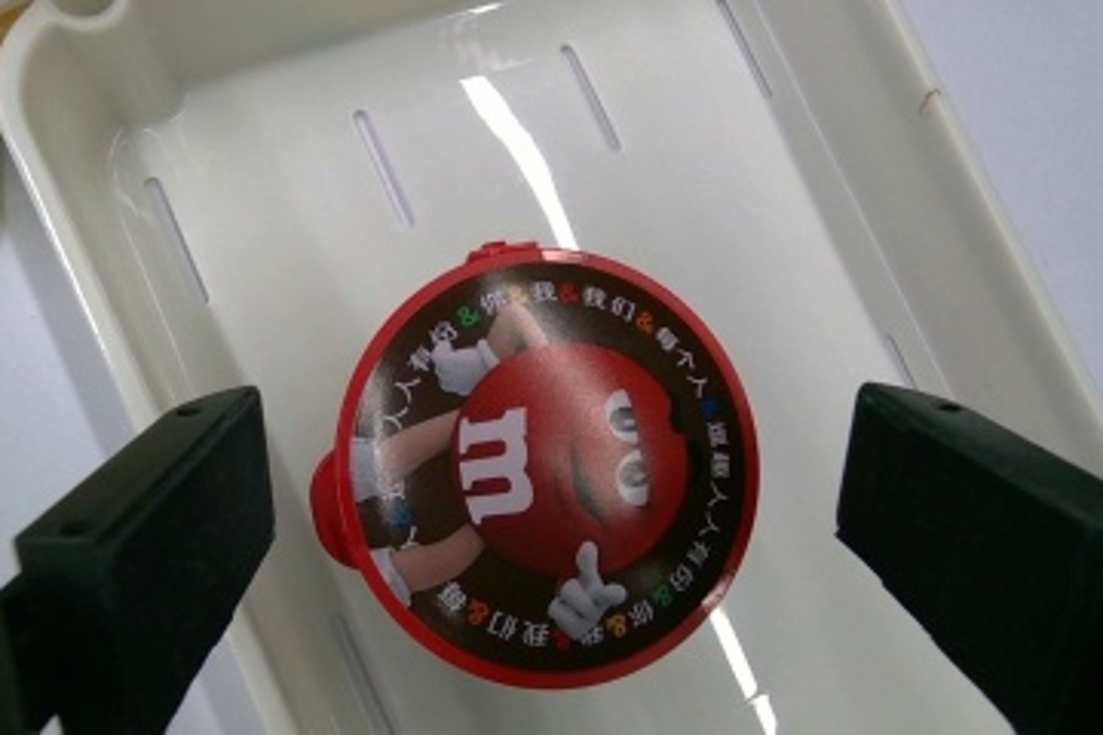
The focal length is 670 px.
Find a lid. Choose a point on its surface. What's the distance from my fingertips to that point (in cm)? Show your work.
Where the fingertips would meet: at (547, 418), depth: about 11.2 cm
Lid: at (534, 485), depth: about 9.3 cm
Ahead = object depth - fingertip depth = 9.3 - 11.2 = -1.9 cm
Right of the fingertips: about -0.3 cm
Down from the fingertips: about 0.8 cm
Total distance = sqrt(ahead^2 + right^2 + down^2) = sqrt((-1.9)^2 + (-0.3)^2 + 0.8^2) = 2.1 cm
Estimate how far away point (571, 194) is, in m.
0.186
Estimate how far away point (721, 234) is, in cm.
19.3
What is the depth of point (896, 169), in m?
0.185
